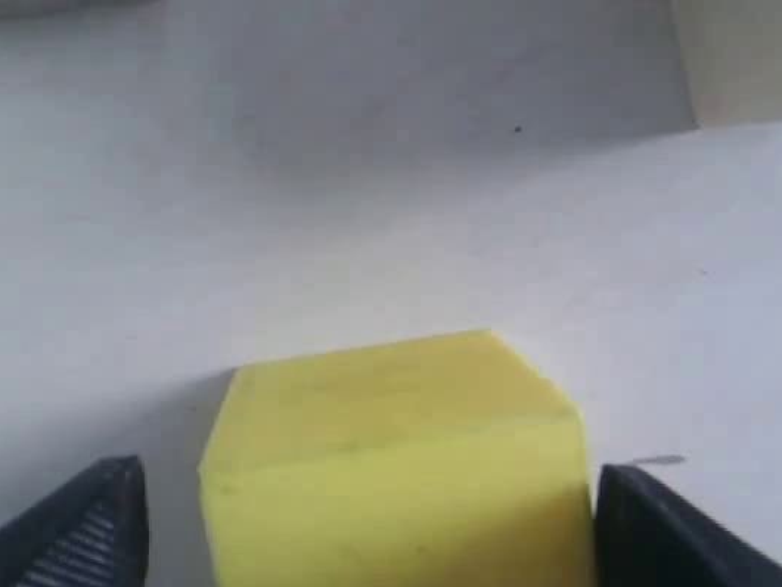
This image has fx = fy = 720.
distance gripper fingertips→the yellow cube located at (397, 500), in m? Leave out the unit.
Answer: 0.012
